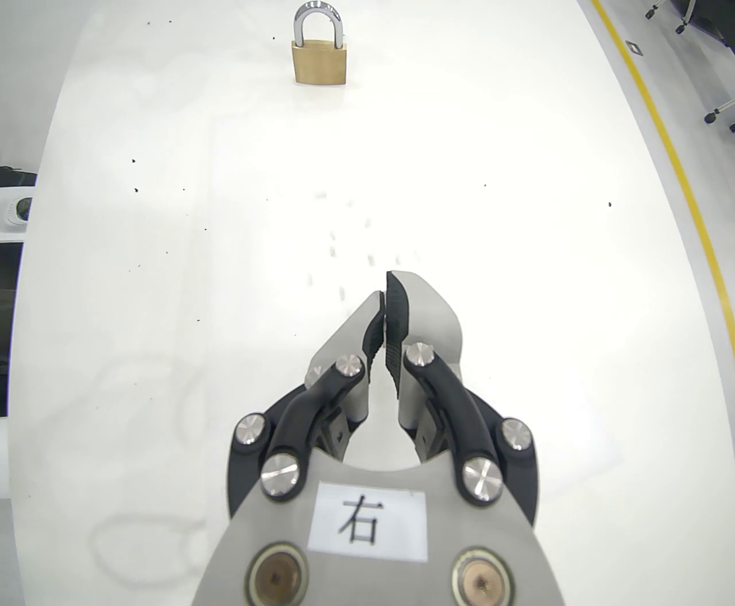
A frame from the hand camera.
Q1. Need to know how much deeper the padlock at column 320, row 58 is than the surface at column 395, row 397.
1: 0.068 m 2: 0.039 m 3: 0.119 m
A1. 2: 0.039 m

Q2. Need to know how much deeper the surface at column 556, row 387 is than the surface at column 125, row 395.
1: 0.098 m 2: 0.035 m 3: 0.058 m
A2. 2: 0.035 m

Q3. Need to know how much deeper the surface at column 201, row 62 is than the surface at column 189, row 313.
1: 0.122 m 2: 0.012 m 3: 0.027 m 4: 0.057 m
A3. 4: 0.057 m

